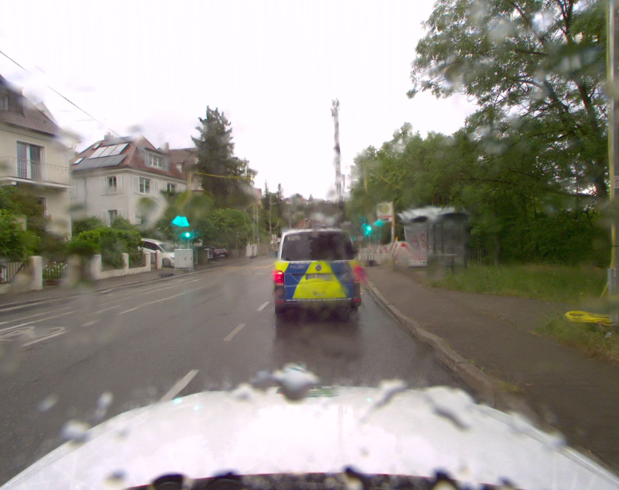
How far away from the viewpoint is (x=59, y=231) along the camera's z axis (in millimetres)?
22338

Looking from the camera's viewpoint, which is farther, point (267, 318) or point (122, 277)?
point (122, 277)

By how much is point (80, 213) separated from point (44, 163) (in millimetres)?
12020

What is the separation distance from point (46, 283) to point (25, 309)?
19.0 ft

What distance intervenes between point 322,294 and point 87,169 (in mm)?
35372

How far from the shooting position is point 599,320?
4860 mm

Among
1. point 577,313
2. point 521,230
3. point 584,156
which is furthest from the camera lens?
point 521,230

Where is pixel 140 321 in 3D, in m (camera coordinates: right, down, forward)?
(-3.53, 1.57, 7.77)

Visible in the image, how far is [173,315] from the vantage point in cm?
847

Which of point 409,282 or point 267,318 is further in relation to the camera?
point 409,282

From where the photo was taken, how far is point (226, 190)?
48462 mm

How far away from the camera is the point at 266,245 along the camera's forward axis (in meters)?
61.1

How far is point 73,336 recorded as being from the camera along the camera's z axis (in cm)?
641

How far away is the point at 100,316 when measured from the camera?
8336 mm

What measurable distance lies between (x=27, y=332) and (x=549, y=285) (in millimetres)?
11934

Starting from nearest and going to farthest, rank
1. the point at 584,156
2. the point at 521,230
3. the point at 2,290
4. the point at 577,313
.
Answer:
the point at 577,313, the point at 584,156, the point at 2,290, the point at 521,230

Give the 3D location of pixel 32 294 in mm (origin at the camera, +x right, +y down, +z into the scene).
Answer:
(-9392, 1633, 12562)

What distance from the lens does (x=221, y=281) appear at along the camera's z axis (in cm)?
1621

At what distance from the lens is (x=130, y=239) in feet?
67.8

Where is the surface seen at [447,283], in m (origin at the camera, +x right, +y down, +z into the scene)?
(4.26, 1.20, 11.83)

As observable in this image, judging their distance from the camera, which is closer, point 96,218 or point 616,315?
point 616,315

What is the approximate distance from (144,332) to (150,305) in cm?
331

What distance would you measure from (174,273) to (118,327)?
14050 mm
